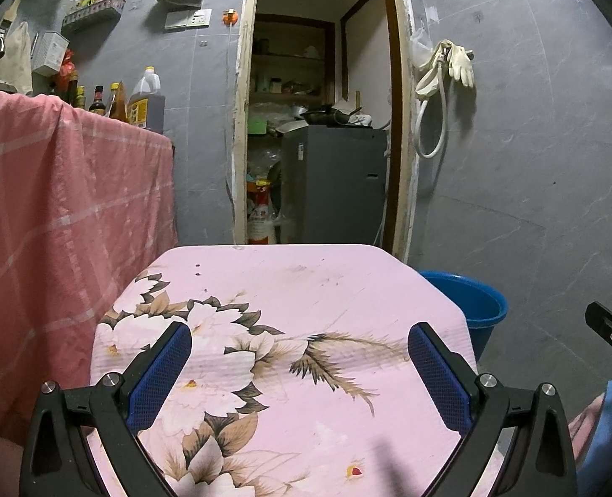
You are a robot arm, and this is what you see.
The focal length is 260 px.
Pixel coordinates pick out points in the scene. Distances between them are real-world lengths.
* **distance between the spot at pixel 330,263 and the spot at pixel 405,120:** 889 mm
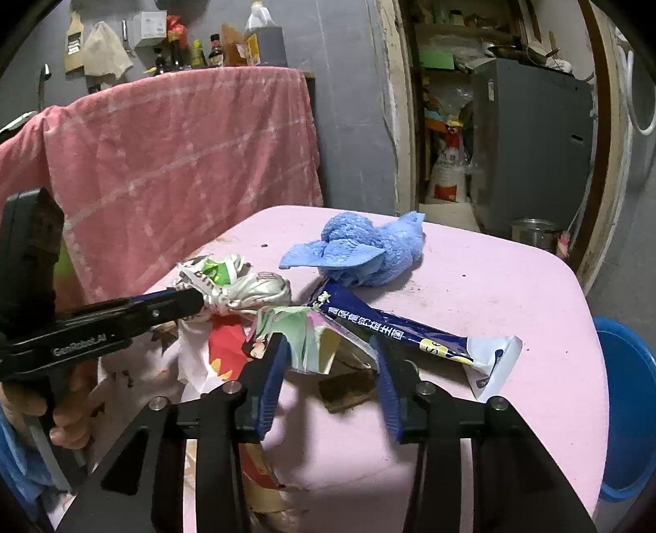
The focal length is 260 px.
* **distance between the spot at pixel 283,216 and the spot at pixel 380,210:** 478 mm
